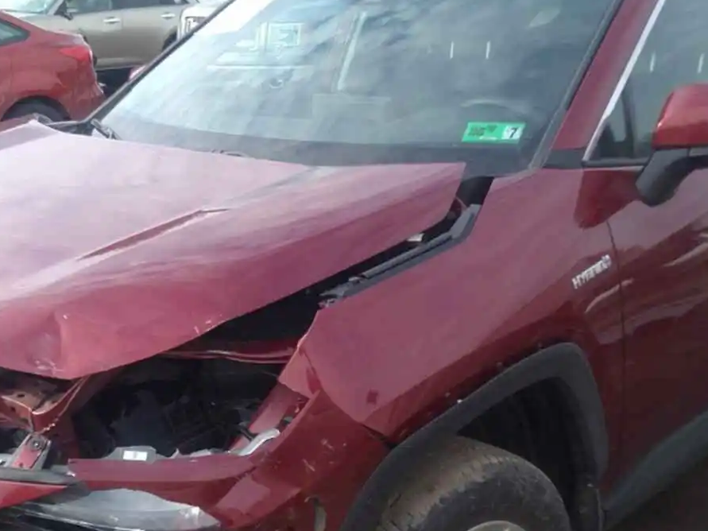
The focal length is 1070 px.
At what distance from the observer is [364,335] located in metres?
1.96

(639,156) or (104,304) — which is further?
(639,156)

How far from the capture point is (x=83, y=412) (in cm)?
197

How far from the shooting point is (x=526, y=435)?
2558 millimetres

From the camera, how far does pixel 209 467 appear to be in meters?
1.75

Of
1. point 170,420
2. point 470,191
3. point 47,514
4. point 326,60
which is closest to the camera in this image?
point 47,514

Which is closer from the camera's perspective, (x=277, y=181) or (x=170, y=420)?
(x=170, y=420)

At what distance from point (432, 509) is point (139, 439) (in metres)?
0.58

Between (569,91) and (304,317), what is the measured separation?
987 mm

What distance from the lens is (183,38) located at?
3.81 m

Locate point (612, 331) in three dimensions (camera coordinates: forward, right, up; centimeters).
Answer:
(257, 61, -16)

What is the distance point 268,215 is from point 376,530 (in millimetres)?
683

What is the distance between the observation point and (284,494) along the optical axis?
1.79 metres

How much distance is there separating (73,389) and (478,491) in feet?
2.77

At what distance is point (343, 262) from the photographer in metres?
2.09

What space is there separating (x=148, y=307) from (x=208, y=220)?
0.41 metres

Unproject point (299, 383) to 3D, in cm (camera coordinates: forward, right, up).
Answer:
(187, -9, -21)

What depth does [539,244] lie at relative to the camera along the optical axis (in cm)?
237

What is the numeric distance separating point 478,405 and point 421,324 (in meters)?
0.23

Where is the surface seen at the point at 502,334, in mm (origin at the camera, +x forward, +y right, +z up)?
(2219, 303, -142)

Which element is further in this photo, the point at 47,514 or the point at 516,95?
the point at 516,95

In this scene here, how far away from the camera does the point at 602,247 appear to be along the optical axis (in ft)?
8.29

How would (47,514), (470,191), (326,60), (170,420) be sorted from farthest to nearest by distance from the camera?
(326,60), (470,191), (170,420), (47,514)
